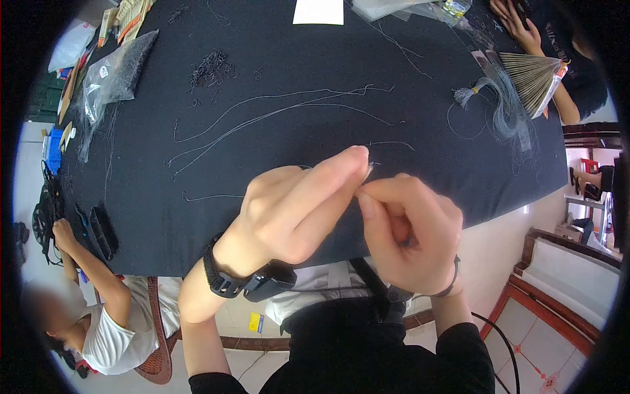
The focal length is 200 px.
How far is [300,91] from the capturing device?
20.6 centimetres

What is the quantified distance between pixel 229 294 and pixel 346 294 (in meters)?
0.282

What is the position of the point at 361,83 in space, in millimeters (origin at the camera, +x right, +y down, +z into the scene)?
(49, -144, 208)

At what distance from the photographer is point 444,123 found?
214mm

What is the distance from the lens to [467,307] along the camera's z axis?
21.9cm

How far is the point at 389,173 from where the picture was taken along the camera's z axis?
22.1cm

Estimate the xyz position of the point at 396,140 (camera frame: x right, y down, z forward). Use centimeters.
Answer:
(8.8, -7.3, 21.7)

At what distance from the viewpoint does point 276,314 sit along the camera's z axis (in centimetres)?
41.7

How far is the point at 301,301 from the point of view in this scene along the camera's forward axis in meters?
0.405

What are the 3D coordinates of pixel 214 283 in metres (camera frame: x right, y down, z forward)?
(-0.099, 0.075, 0.158)

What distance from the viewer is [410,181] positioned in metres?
0.097

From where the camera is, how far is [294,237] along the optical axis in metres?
0.102

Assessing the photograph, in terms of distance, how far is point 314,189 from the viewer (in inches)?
3.80
